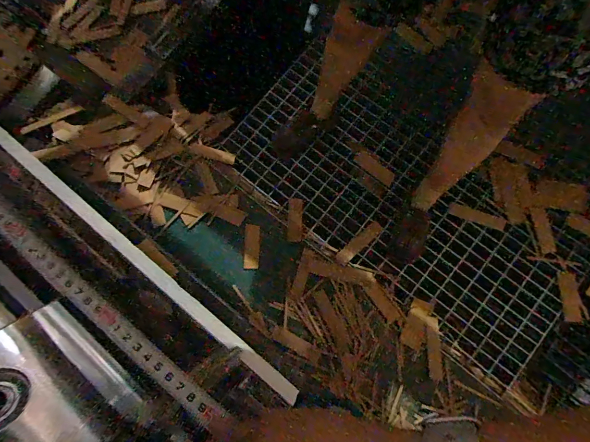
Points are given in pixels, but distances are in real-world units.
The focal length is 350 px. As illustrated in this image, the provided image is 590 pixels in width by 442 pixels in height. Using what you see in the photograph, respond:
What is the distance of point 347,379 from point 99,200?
0.872m

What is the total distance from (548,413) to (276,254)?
2.585 feet

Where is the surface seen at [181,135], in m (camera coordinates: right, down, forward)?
(-0.368, -0.277, 1.128)

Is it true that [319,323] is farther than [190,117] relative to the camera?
No

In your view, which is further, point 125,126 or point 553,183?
point 125,126

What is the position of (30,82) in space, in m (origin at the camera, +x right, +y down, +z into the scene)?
(-0.735, -0.386, 0.971)

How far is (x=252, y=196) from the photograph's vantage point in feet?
3.513

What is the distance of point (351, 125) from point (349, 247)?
1.200 ft

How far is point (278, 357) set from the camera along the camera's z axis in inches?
37.13

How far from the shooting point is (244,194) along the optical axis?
1.070 m

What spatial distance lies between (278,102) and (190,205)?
1.403 ft

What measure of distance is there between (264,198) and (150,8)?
0.811m

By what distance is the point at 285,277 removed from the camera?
1012mm

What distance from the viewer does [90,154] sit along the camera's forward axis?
1.034 m

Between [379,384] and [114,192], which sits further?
[114,192]

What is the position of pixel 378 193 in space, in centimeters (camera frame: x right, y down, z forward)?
(24.9, -8.2, 103.5)

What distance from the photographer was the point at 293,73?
1106 millimetres

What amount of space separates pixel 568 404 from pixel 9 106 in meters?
1.587

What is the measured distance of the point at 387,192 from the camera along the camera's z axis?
1029 millimetres

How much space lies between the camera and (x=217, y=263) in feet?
3.299

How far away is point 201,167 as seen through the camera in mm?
1105
